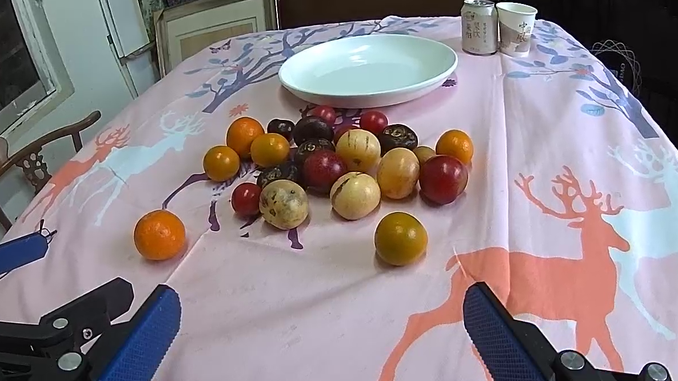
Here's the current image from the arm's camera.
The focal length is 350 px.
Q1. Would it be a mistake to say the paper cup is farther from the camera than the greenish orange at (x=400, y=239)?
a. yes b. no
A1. b

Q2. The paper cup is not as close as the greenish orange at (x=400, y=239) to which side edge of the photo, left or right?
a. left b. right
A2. a

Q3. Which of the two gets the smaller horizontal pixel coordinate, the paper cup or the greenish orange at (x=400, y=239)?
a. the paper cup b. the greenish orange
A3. b

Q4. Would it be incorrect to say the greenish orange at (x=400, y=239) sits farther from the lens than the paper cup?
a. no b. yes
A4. b

